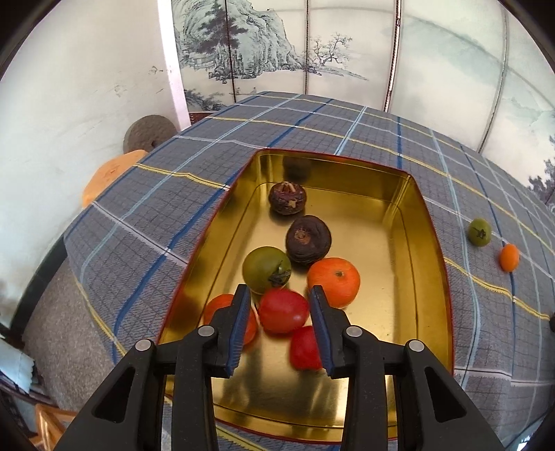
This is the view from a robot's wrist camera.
<question>Distance between the stone disc near <149, 132> and the green tomato near <266, 270> please
I need it in inches. No need to be exact. Reply in plain English.</question>
<answer>Looks like 62 inches.</answer>
<question>From the viewpoint of this shot, is the stone disc near <149, 132> under 70 inches away? Return a boolean.</question>
<answer>true</answer>
<question>Estimate the distance from the camera to the gold tin near <430, 243>. I need it in inches. No need to be exact. Reply in plain English.</question>
<answer>6 inches.</answer>
<question>Along the viewing direction, how far away is the point at <366, 147>, in inches? No need to be exact. Reply in plain English.</question>
<answer>Somewhere near 13 inches.</answer>
<question>Estimate the true distance between the point at <165, 235> and the gold tin near <430, 243>. I need it in inches. No need to be exact. Reply in plain English.</question>
<answer>Roughly 10 inches in a straight line.</answer>
<question>Find the depth of the green tomato near <266, 270>. I need it in inches. No need to be exact. Reply in plain English.</question>
<answer>The camera is 6 inches from the green tomato near <266, 270>.</answer>
